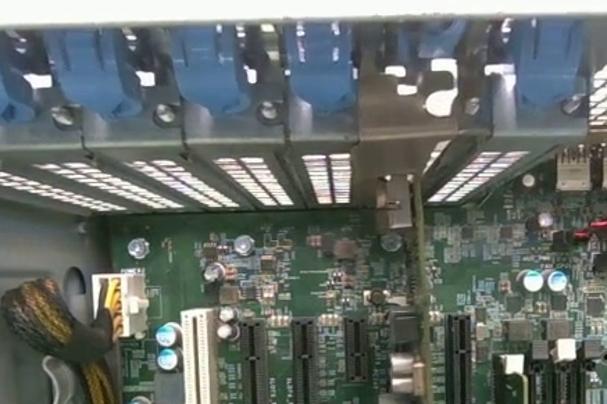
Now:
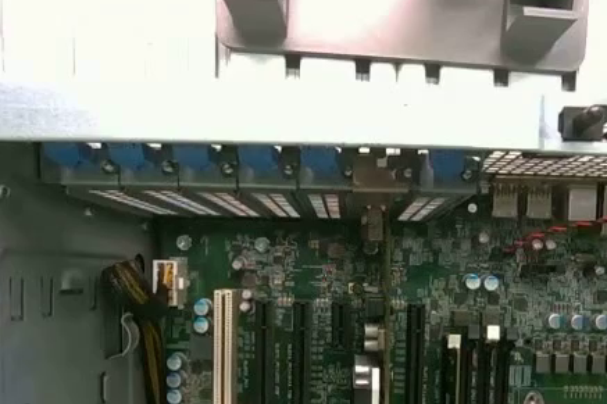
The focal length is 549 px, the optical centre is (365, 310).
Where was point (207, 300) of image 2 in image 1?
[174, 325]
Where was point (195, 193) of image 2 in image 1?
[122, 165]
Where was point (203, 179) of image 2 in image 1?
[125, 135]
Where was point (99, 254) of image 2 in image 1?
[0, 271]
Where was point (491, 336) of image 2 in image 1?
[563, 354]
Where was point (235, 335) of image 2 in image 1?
[214, 370]
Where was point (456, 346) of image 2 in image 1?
[517, 371]
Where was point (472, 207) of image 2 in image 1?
[529, 179]
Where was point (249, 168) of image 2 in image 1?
[201, 109]
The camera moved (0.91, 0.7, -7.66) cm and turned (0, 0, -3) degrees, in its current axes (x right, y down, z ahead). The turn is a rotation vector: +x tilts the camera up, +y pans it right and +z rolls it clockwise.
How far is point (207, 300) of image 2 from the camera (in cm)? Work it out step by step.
In image 1: (174, 325)
Lens distortion: small
Corrected for the turn = (174, 325) rotated by (0, 0, 3) degrees = (173, 315)
Parallax in x = 173 - 207 = -34 px
Pixels from centre = 173 - 365 = -192 px
Depth = (focal length * move right - pixels from centre * move ahead) / parallax = (549 * 0.91 - (-192) * (-7.66)) / (-34) = (499.59 - 1470.72) / (-34) = -971.13 / (-34) = 28.6 cm
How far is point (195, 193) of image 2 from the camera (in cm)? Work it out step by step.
In image 1: (122, 165)
Lens distortion: small
Corrected for the turn = (122, 165) rotated by (0, 0, 3) degrees = (130, 152)
Parallax in x = 130 - 195 = -65 px
Pixels from centre = 130 - 365 = -235 px
Depth = (focal length * move right - pixels from centre * move ahead) / parallax = (549 * 0.91 - (-235) * (-7.66)) / (-65) = (499.59 - 1800.1) / (-65) = -1300.51 / (-65) = 20.0 cm
